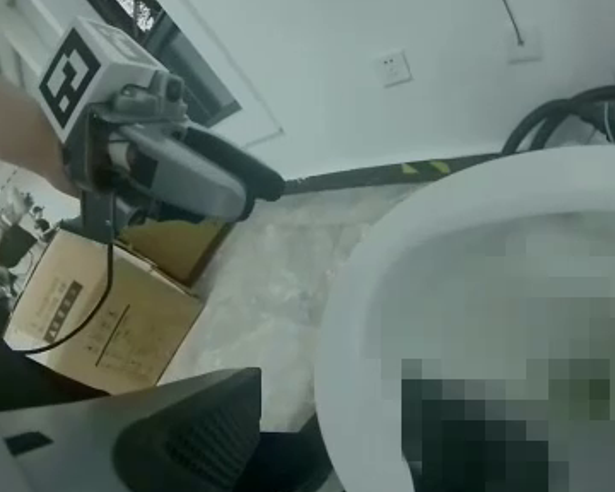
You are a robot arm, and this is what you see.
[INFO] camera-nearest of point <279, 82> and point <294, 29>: point <294, 29>
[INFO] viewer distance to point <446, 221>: 8.6 inches
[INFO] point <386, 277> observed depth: 9.0 inches
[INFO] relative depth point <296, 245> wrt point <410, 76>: 16.9 inches
